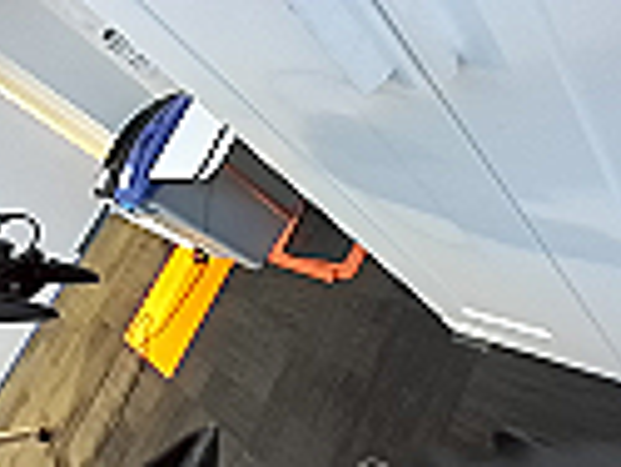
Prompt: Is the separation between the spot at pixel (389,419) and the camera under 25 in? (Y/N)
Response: N

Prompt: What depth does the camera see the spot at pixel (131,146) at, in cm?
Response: 175.9 cm

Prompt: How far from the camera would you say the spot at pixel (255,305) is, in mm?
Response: 1745 mm

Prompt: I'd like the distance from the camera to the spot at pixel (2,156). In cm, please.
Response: 184.1 cm

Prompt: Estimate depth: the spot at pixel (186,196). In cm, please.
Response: 159.5 cm

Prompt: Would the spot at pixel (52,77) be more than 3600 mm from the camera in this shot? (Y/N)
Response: N

